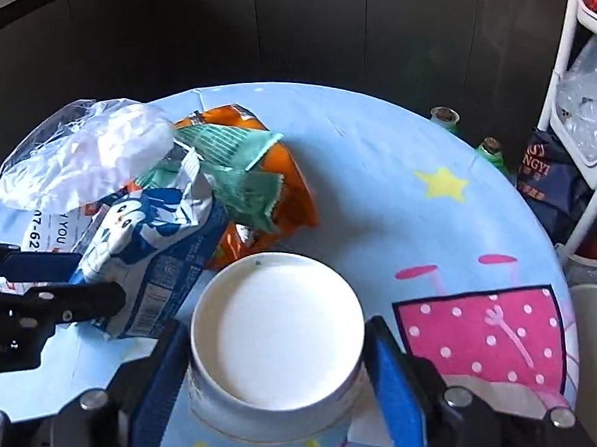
Hey, how wide's the paper cup at pixel column 278, row 326 in cm? Write numbers in words.
=> Five centimetres
Need depth of the paper cup at pixel column 278, row 326 from the camera. Use cm. Write numbers in words.
=> Eleven centimetres
